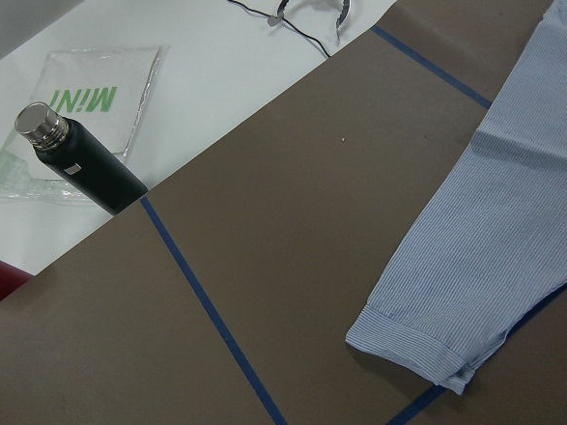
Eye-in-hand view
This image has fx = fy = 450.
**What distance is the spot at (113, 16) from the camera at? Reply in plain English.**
Approximately 98.6 centimeters.

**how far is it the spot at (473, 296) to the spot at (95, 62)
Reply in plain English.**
Roughly 85.3 centimeters in a straight line.

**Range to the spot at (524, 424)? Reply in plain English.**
Approximately 38.8 centimeters.

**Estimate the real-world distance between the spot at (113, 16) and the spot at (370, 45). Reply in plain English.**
Looks like 64.9 centimeters.

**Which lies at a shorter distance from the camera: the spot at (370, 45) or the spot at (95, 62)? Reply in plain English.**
The spot at (370, 45), it seems.

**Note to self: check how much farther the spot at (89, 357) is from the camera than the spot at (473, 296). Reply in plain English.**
I'd say 7.6 centimeters.

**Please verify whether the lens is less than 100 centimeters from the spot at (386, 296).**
Yes.

